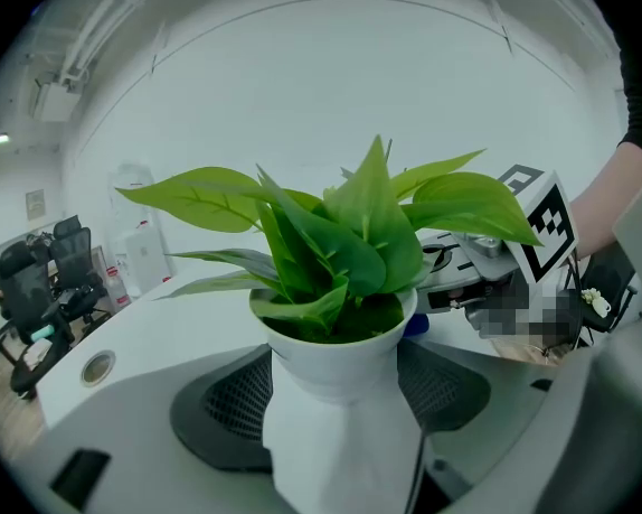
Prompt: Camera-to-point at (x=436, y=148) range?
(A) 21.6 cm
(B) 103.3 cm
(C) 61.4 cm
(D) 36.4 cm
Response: C

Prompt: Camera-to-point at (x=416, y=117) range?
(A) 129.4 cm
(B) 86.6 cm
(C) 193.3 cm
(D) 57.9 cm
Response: D

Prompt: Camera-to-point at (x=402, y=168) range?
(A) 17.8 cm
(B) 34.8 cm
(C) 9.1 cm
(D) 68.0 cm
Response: D

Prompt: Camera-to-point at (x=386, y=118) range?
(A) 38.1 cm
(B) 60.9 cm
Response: B

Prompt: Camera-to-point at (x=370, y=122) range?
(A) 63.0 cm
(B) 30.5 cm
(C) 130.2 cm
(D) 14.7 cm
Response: A

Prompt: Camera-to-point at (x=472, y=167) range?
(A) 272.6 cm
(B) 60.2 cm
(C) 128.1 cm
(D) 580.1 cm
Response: B

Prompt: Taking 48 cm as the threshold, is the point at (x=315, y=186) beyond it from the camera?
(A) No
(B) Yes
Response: B

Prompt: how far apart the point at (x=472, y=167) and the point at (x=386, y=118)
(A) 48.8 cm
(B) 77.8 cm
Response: A

